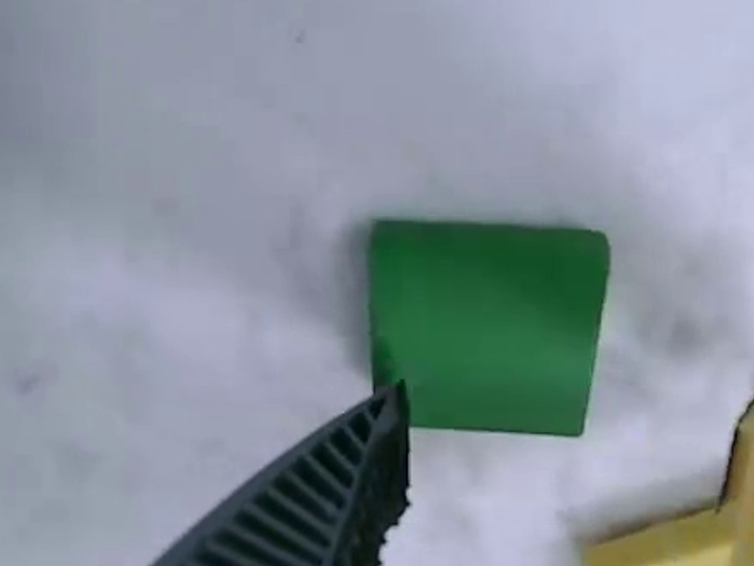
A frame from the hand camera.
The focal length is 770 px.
> gripper aperture needed for the green square at (487, 323), in metres?
0.036
> Give me the range from the camera to the green square at (487, 323). Report lengths in metres.
0.119
